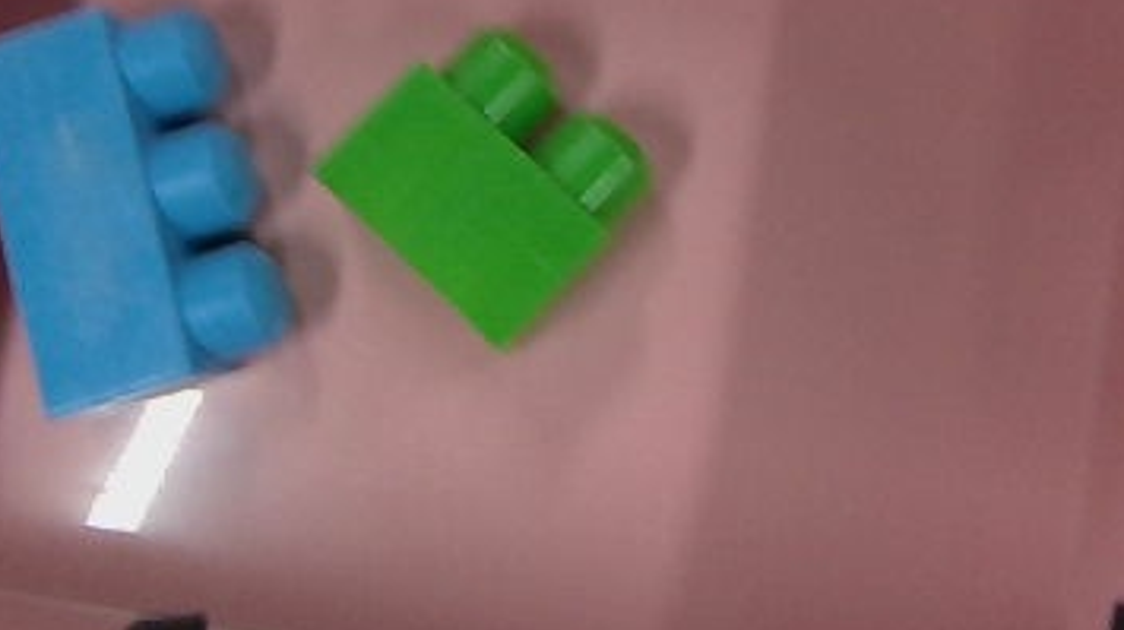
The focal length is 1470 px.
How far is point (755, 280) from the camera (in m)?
0.371
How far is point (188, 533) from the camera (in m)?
0.379
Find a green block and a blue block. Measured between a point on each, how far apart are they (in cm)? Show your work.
Green block: at (495, 210), depth ≈ 34.7 cm
Blue block: at (125, 194), depth ≈ 35.7 cm
Difference across the image ≈ 9.0 cm
Depth difference = 35.7 - 34.7 = 1.0 cm
Total distance = √(difference across the image² + depth difference²) = √(9.0² + 1.0²) = 9.1 cm
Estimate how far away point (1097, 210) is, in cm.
36.4
